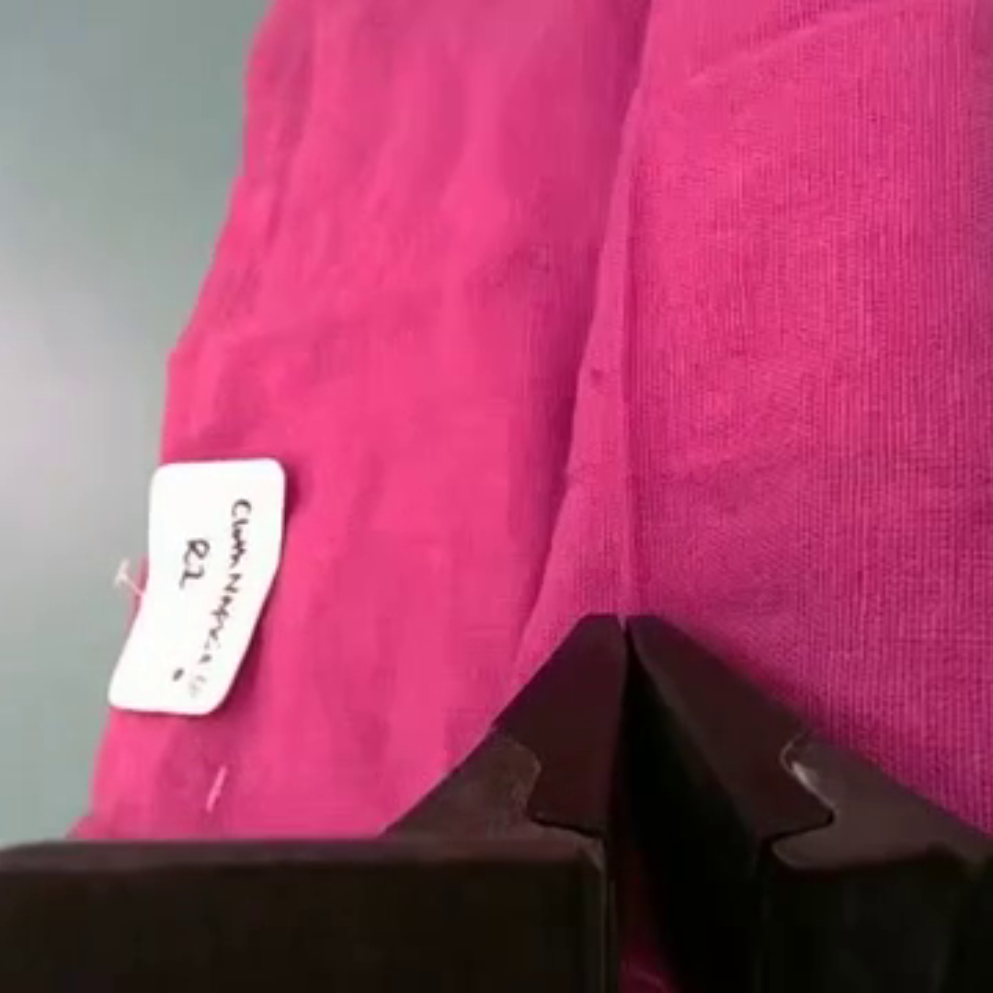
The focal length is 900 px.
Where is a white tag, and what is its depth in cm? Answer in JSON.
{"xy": [202, 586], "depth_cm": 16.7}
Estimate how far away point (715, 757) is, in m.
0.070
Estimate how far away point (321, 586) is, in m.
0.150
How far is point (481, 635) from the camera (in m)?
0.128
